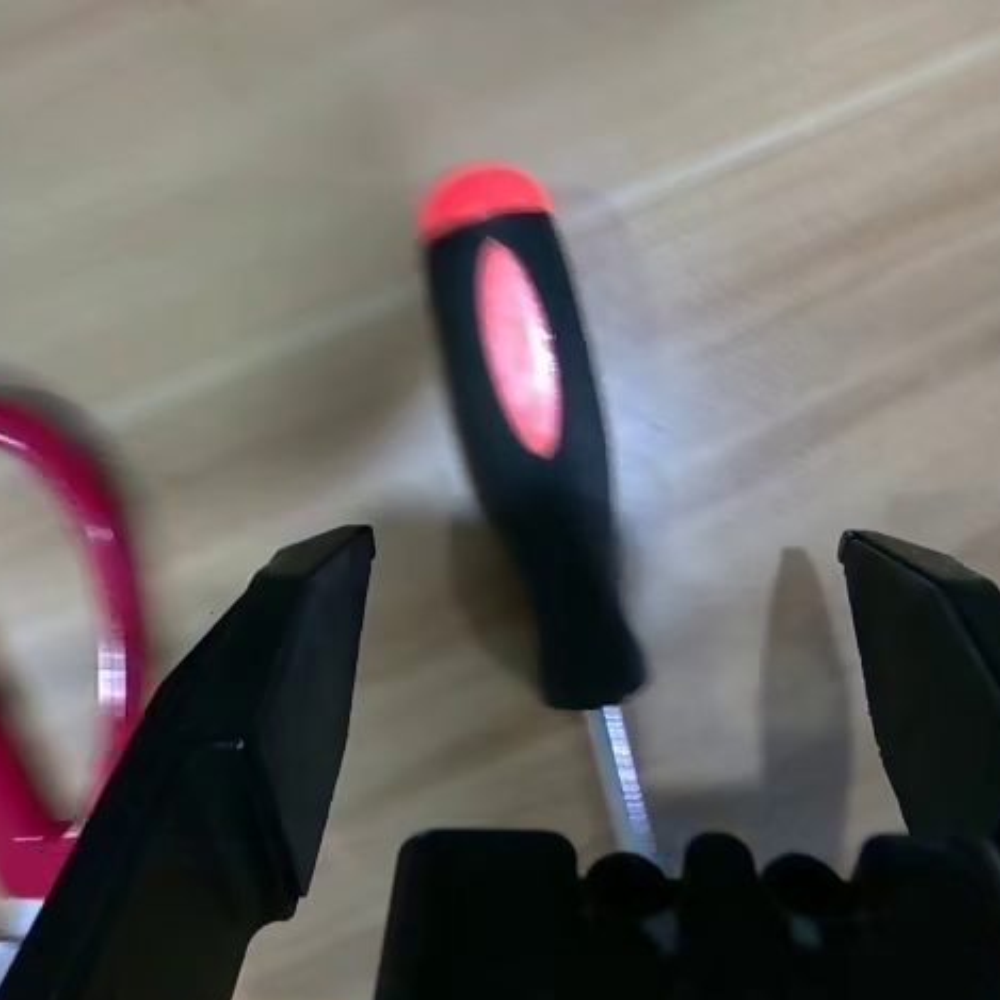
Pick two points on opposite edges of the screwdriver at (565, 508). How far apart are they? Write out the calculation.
Actual span: about 2.0 cm
Edge pixels: (494, 526), (612, 497)
Span in the image = sqrt((612 - 494)^2 + (526 - 497)^2) = 122 px
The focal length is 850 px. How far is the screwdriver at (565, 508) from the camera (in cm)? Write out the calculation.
Depth = focal length * actual span / span in the image = 850 * 2.0 / 122 = 13.9 cm
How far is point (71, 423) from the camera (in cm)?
14.5
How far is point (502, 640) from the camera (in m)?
0.14
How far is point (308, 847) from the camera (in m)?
0.10
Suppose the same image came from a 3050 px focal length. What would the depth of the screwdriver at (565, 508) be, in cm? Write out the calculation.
Depth = focal length * actual span / span in the image = 3050 * 2.0 / 122 = 50.0 cm
